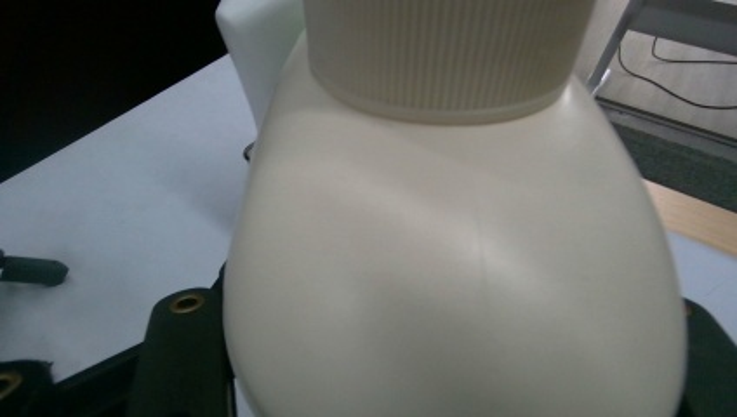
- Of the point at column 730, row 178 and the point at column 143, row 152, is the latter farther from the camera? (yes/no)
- No
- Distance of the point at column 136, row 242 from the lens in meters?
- Close to 0.350 meters.
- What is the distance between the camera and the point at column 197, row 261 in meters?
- Looks like 0.336 meters.
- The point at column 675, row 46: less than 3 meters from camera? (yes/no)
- Yes
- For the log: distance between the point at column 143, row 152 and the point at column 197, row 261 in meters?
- Around 0.177 meters, point to point.
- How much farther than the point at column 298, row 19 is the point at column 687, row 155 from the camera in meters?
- 1.066 meters, approximately.
